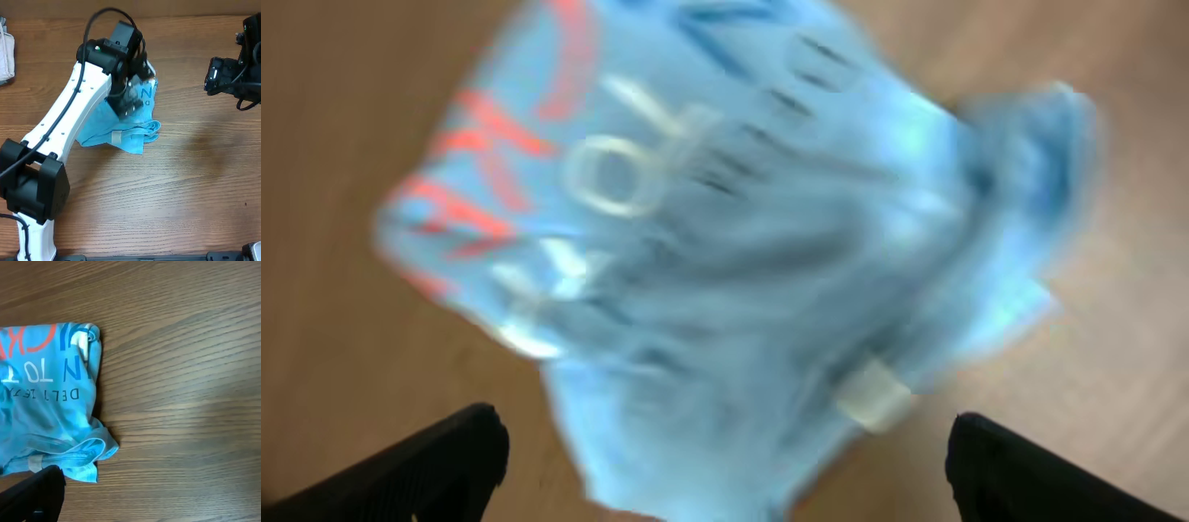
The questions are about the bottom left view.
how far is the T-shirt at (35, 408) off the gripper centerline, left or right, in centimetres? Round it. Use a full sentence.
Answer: Lining my fingers up with the T-shirt at (35, 408) takes a sideways move of 19 centimetres to the left.
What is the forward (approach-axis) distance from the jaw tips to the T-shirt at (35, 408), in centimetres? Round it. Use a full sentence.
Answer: In the gripper's forward direction, the gap from the tips to the T-shirt at (35, 408) measures 22 centimetres.
